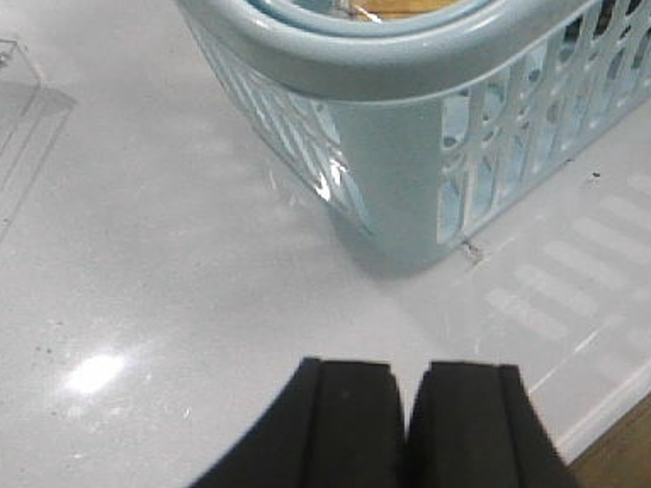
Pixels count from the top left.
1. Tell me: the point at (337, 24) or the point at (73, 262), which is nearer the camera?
point at (337, 24)
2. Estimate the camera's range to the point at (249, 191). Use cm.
43.8
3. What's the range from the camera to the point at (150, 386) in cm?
39.1
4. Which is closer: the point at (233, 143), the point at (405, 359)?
point at (405, 359)
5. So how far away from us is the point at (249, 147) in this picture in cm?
45.3
